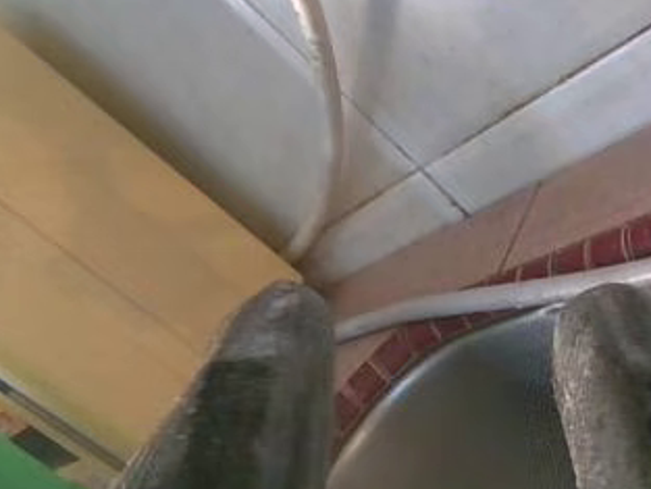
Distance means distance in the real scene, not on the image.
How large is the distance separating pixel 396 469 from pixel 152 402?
0.13 m

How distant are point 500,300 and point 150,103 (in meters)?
0.26

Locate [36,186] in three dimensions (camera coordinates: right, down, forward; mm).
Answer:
(-146, -29, 439)

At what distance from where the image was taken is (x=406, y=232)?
46.9 centimetres

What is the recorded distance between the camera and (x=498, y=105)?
376 millimetres

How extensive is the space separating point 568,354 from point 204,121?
1.359 feet

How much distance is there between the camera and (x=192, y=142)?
507mm

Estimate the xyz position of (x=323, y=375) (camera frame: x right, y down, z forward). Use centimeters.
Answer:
(0.0, 1.3, 8.6)

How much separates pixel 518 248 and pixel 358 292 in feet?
0.46

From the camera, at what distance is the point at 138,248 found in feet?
1.50

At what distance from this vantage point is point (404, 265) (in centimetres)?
45.7

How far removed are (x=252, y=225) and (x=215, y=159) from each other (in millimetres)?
50

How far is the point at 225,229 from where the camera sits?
49.2 centimetres

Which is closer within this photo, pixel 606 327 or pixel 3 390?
pixel 606 327

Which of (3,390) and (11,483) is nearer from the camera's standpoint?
(11,483)

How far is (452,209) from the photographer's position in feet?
1.44

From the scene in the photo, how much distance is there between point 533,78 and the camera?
0.36 metres

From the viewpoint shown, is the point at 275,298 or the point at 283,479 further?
the point at 275,298

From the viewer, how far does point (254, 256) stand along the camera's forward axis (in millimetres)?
496

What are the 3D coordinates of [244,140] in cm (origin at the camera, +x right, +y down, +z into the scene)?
(-4.5, -5.8, 48.3)

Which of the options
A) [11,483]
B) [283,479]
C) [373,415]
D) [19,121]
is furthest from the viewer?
[19,121]

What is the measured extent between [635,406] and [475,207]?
358mm

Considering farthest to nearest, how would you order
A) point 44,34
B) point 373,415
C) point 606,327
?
1. point 44,34
2. point 373,415
3. point 606,327
